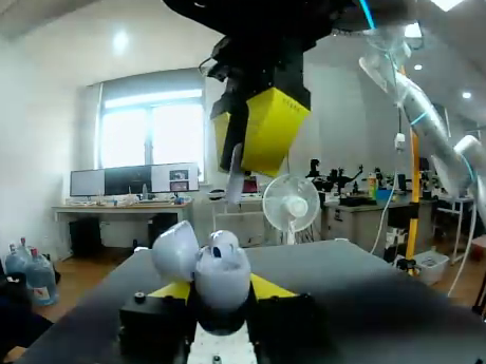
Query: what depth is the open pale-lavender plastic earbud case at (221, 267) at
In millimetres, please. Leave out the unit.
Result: 92
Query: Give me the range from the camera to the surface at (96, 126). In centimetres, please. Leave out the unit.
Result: 267.3
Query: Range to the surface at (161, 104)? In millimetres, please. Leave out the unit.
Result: 2849
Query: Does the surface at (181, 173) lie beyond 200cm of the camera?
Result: yes
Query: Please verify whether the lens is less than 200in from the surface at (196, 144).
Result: yes
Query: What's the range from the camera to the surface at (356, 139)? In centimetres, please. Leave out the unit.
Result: 282.3
